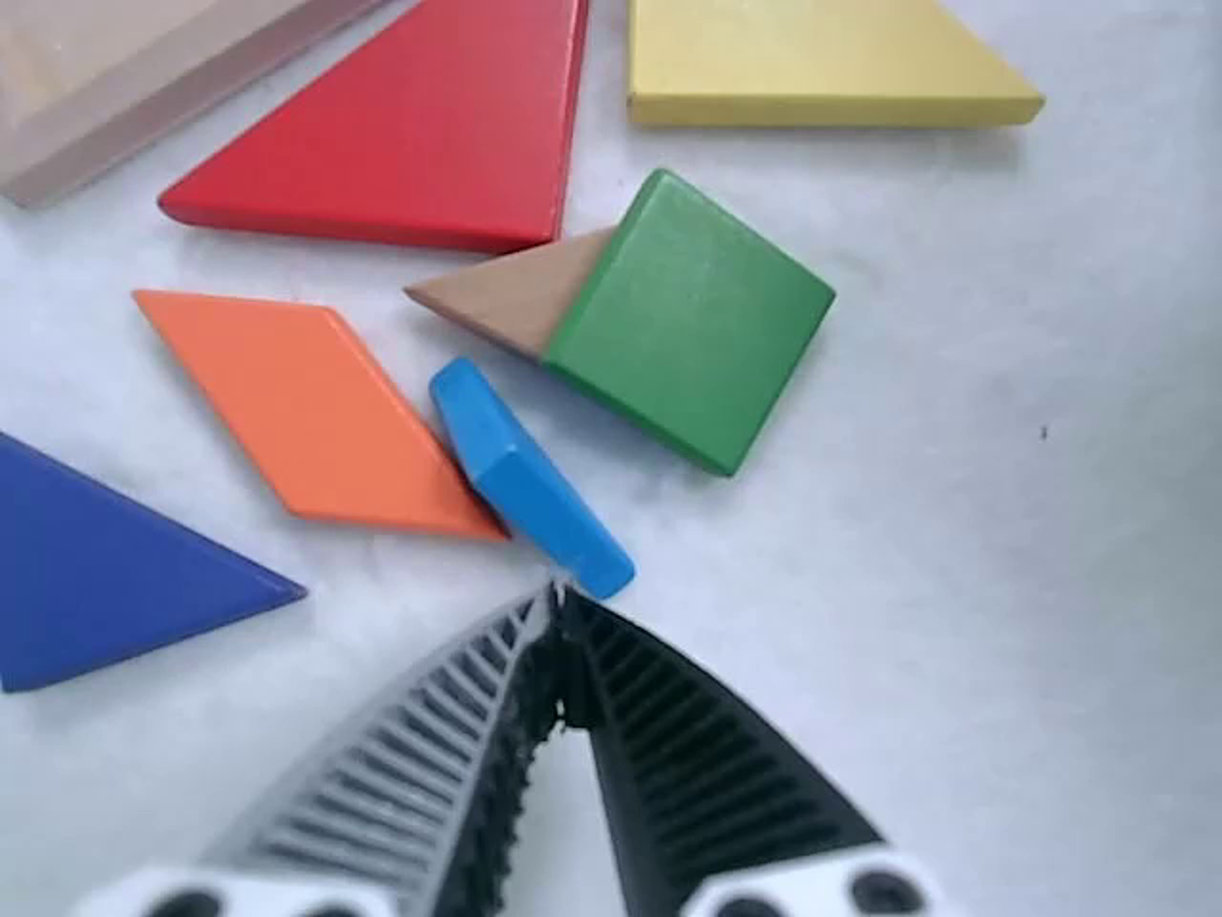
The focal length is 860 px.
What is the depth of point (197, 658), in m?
0.14
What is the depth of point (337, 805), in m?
0.09
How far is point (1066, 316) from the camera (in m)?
0.14
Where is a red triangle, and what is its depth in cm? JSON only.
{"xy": [411, 134], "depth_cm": 14.7}
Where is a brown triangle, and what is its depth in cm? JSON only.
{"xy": [501, 298], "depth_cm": 14.0}
